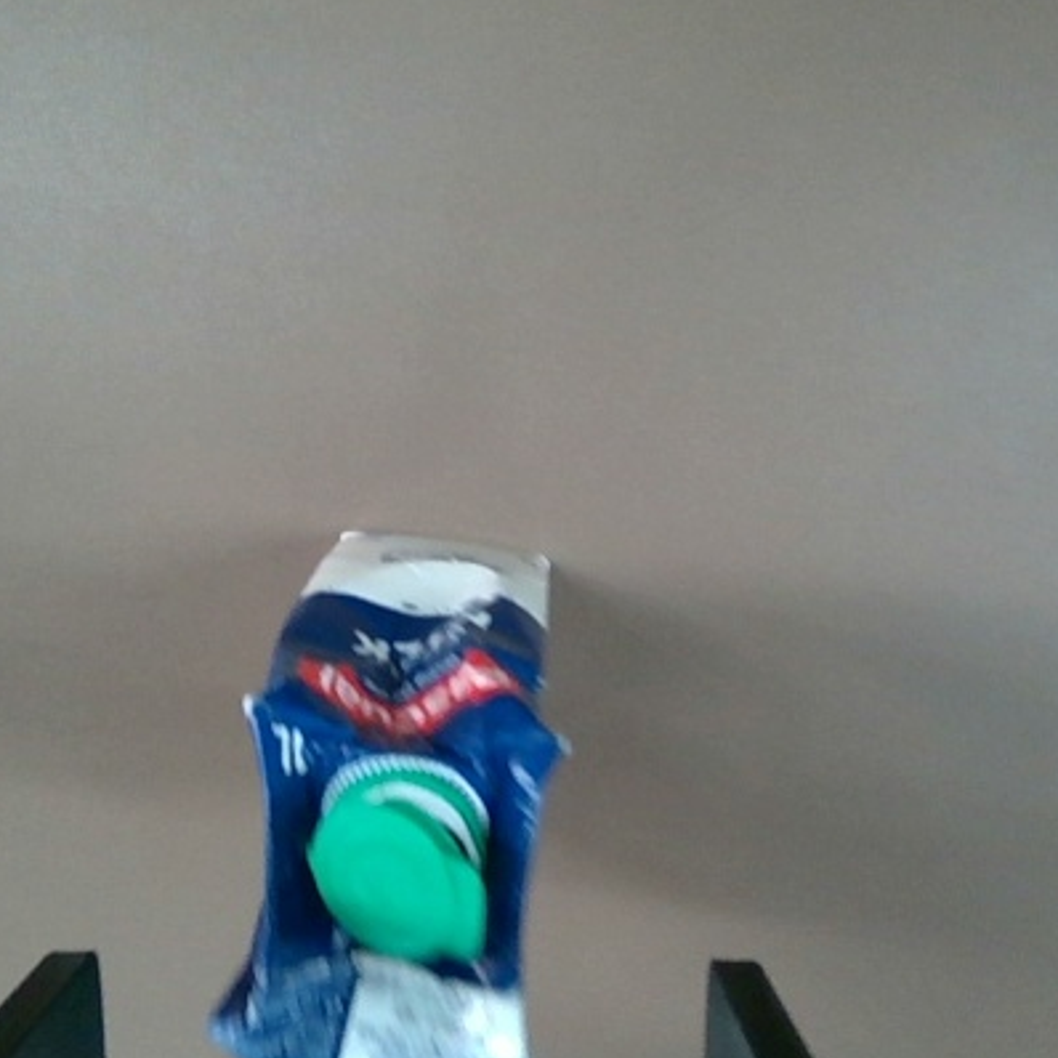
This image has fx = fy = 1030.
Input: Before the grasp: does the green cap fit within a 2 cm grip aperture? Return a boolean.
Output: false
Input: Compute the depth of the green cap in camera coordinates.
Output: 17.6 cm
